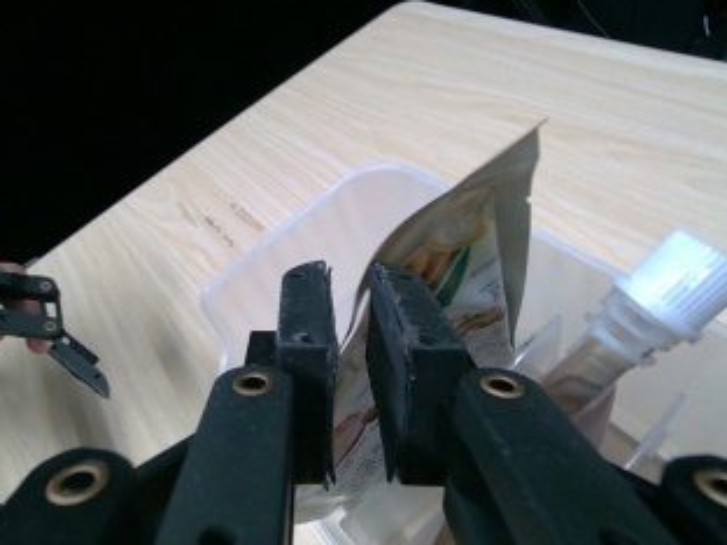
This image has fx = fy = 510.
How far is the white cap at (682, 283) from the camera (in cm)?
10.1
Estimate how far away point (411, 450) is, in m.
0.08
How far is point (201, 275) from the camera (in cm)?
39.5
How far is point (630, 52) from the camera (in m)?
0.39
